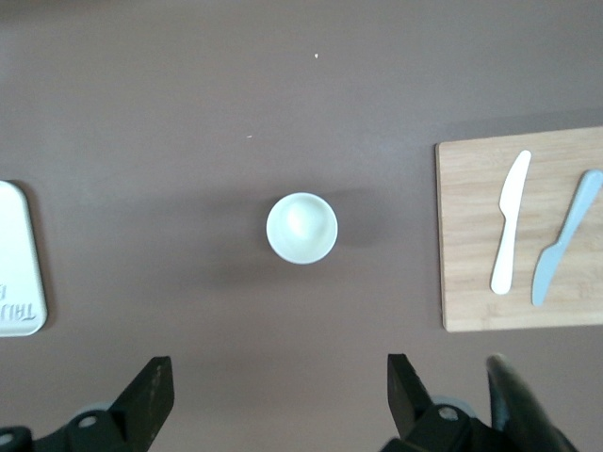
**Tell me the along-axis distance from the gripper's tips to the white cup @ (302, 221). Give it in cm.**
29.4 cm

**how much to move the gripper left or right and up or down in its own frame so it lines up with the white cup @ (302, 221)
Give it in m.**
Right: 0.013 m and up: 0.033 m

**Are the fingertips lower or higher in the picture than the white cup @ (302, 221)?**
Lower

